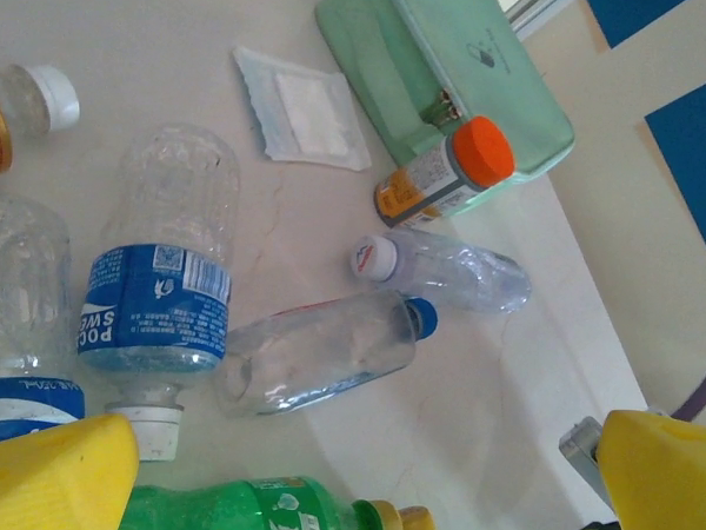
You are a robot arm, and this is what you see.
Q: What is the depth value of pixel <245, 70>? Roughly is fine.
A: 35 cm.
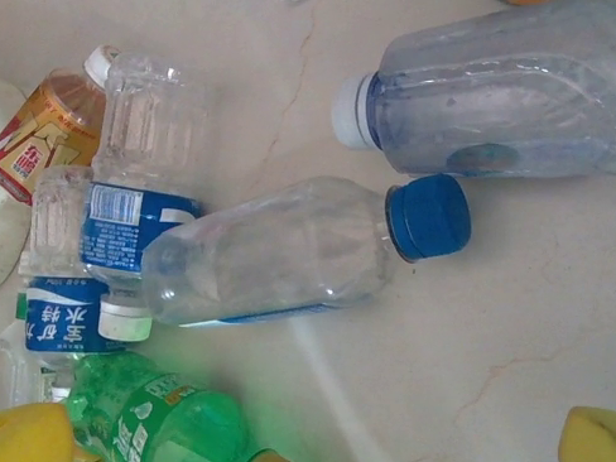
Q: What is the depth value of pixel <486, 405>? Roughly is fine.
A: 20 cm.
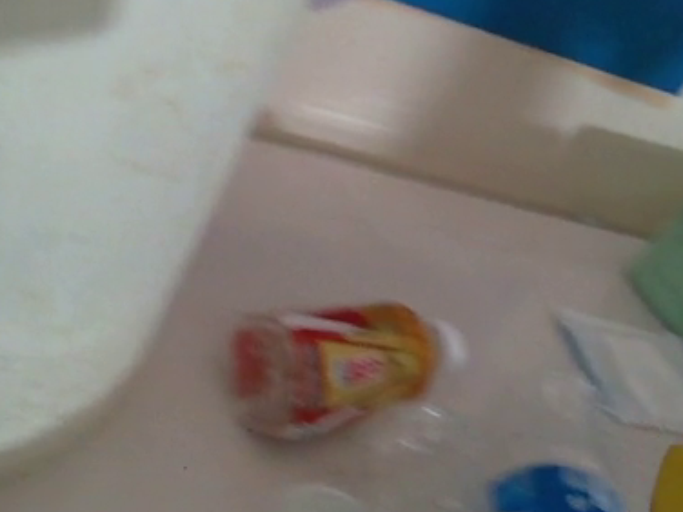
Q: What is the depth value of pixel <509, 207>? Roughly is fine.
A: 65 cm.
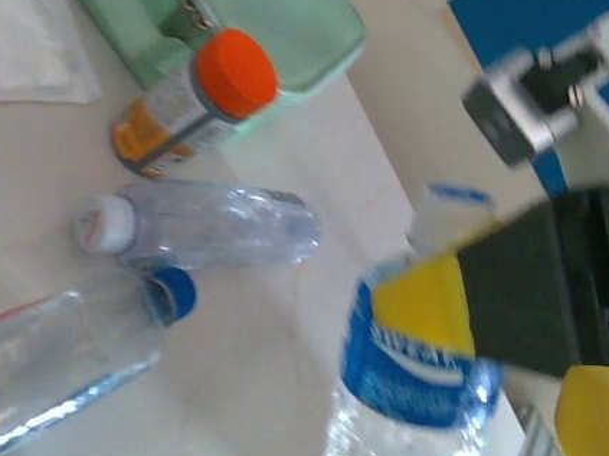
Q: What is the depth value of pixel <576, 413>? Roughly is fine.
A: 9 cm.
